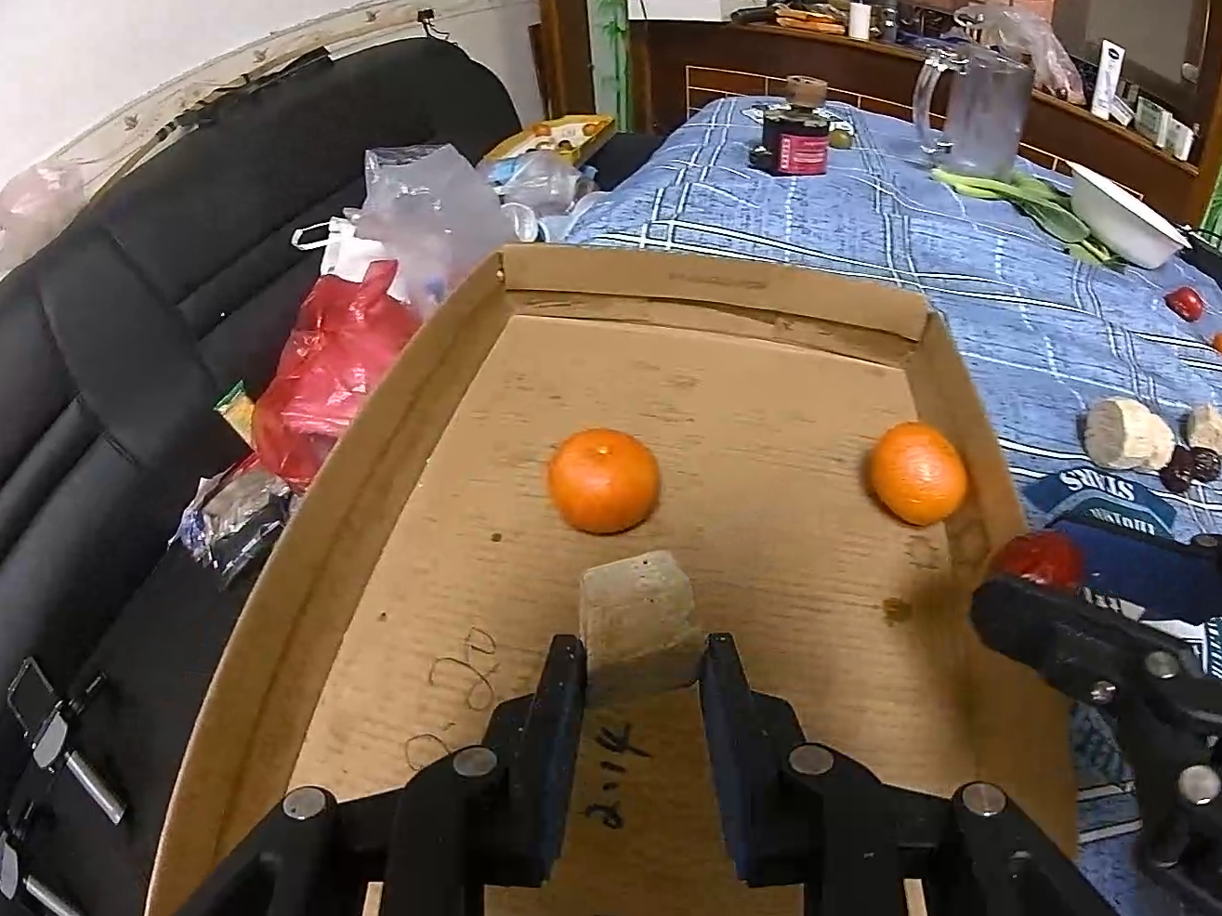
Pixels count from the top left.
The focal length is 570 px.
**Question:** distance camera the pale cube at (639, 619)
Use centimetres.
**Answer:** Roughly 11.0 cm

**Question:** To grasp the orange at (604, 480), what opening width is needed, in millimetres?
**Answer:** Roughly 34 mm

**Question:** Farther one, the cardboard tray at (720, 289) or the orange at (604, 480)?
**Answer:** The cardboard tray

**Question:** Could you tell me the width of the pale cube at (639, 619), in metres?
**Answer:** Roughly 0.023 m

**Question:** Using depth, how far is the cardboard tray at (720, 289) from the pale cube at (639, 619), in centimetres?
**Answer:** Roughly 17.9 cm

